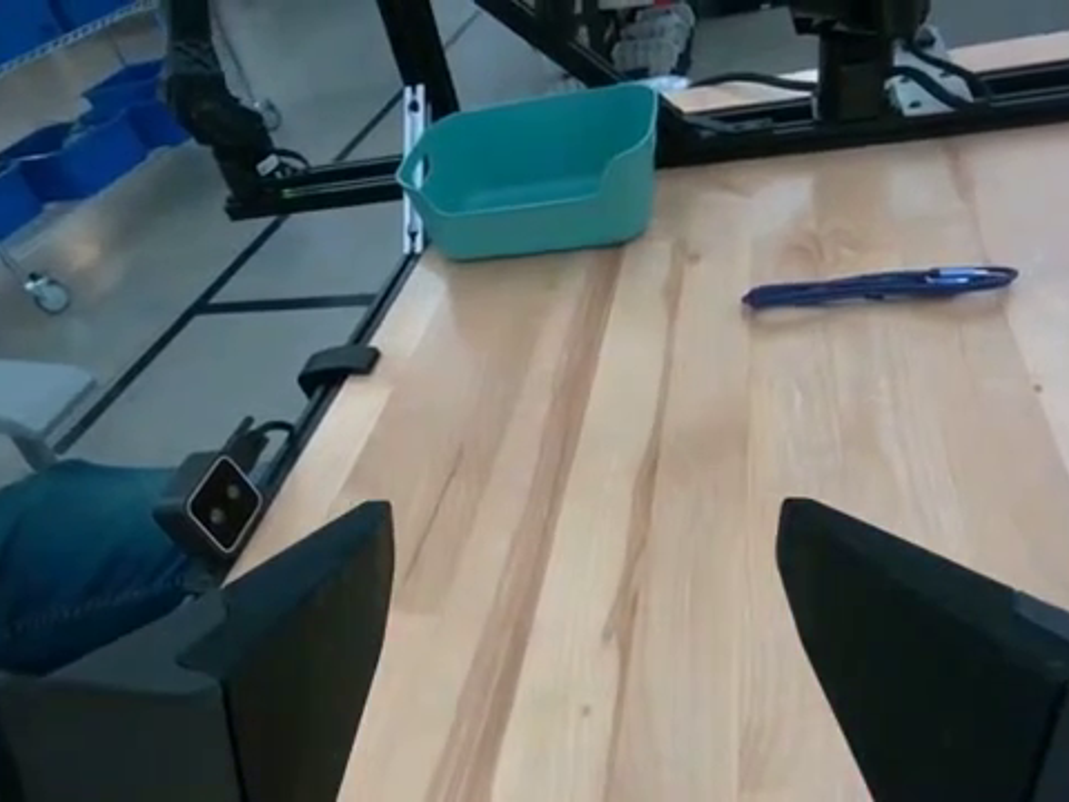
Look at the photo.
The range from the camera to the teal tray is 637 millimeters.
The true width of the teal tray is 188 millimeters.
